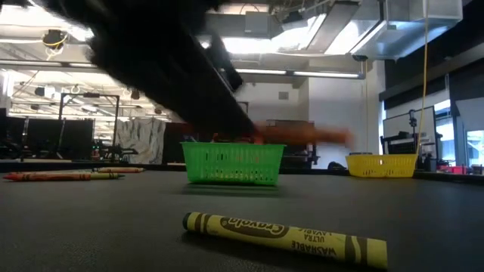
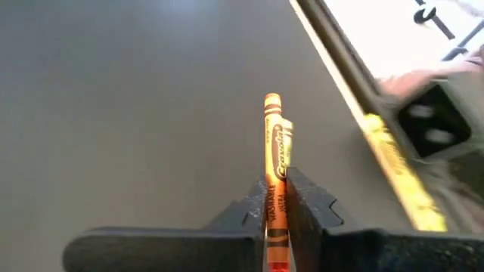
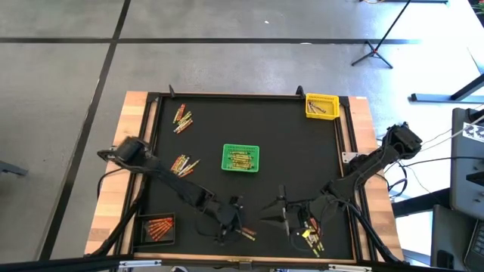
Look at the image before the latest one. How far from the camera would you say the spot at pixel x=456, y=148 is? 14.0 centimetres
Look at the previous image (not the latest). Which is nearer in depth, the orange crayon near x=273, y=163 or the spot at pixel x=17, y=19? the orange crayon near x=273, y=163
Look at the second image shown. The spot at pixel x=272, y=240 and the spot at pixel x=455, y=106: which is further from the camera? the spot at pixel x=455, y=106
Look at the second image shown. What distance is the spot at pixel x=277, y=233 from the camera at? 8.8 centimetres
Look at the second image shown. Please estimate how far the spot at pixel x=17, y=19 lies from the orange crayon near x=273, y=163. 22.4 centimetres
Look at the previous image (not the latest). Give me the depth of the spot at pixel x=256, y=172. 15.9 centimetres
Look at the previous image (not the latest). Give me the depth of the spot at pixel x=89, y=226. 13.1 centimetres
